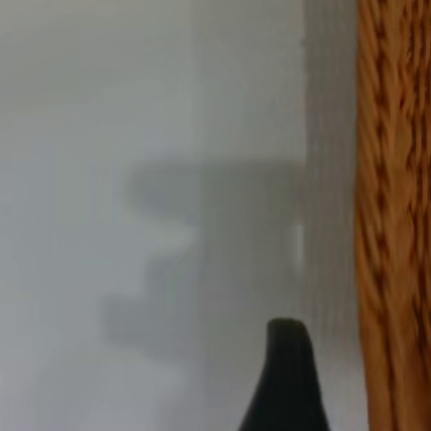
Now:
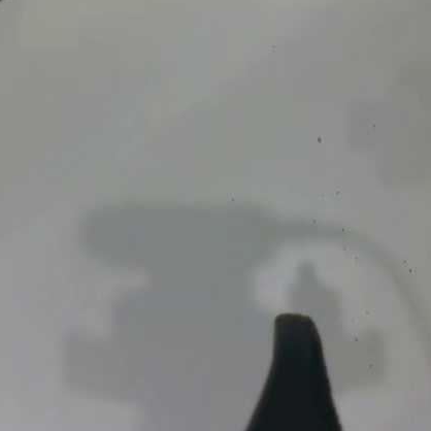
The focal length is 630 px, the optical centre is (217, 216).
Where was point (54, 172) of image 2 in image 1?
[43, 4]
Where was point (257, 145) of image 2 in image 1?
[245, 32]
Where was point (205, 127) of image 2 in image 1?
[200, 0]
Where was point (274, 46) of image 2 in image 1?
out of view
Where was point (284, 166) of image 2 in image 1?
[265, 59]
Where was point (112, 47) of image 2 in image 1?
out of view
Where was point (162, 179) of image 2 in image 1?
[144, 40]
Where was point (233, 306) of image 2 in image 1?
[178, 180]
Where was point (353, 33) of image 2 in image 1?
out of view
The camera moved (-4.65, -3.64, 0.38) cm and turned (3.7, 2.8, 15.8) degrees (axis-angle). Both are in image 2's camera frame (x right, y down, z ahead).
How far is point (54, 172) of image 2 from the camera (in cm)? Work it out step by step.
In image 1: (43, 4)
Lens distortion: small
Corrected for the turn = (43, 4) rotated by (-3.7, -2.8, -15.8) degrees = (-33, 104)
Shift in x = -33 - 54 = -87 px
Pixels from centre = -33 - 217 = -250 px
Depth = (focal length * move right - pixels from centre * move ahead) / shift = (630 * (-4.65) - (-250) * 0.38) / (-87) = (-2929.5 - (-95)) / (-87) = -2834.5 / (-87) = 32.6 cm
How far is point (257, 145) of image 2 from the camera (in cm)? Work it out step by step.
In image 1: (245, 32)
Lens distortion: small
Corrected for the turn = (245, 32) rotated by (-3.7, -2.8, -15.8) degrees = (170, 78)
Shift in x = 170 - 257 = -87 px
Pixels from centre = 170 - 217 = -47 px
Depth = (focal length * move right - pixels from centre * move ahead) / shift = (630 * (-4.65) - (-47) * 0.38) / (-87) = (-2929.5 - (-17.86)) / (-87) = -2911.64 / (-87) = 33.5 cm
